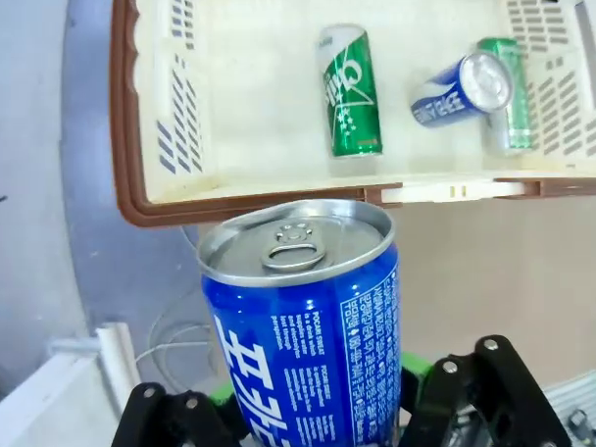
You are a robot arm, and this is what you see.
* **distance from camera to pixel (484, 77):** 24.1cm
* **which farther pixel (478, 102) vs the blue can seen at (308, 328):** pixel (478, 102)
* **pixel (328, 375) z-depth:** 8.3cm
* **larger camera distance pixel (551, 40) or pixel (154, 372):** pixel (154, 372)
